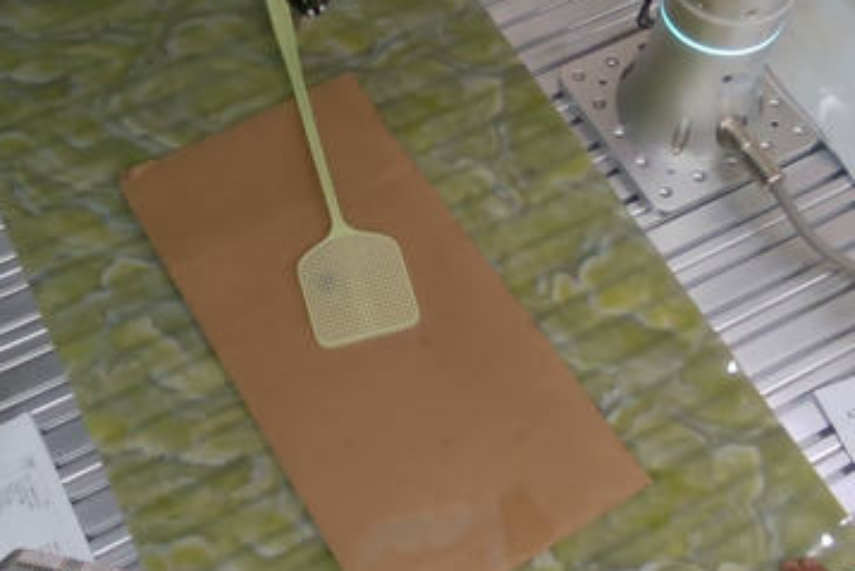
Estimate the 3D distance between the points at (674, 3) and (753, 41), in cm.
8.6
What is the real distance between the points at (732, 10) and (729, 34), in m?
0.032
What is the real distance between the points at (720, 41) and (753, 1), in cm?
6.0
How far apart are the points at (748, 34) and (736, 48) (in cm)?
2.1
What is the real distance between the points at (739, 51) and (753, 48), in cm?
1.6
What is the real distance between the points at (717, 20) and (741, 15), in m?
0.023
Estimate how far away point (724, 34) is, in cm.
106.5
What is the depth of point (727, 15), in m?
1.043
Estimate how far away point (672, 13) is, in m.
1.089
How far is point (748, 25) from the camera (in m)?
1.053
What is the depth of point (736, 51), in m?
1.085
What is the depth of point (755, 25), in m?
1.056
